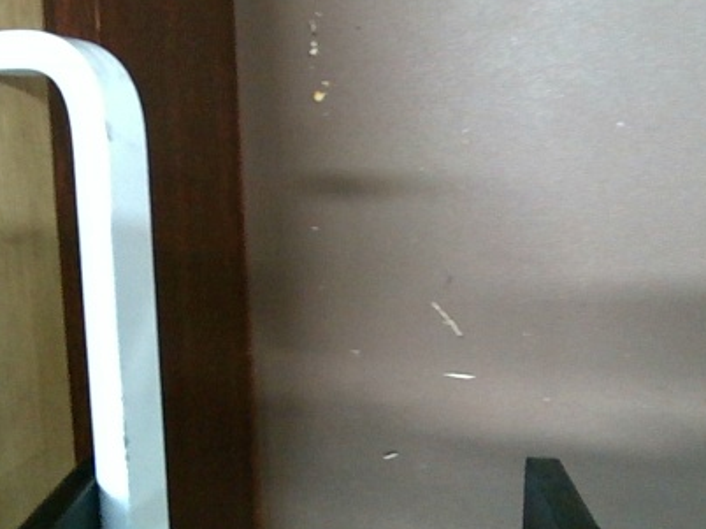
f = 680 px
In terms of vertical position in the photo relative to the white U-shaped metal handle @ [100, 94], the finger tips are further down.
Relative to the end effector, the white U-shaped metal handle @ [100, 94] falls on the left.
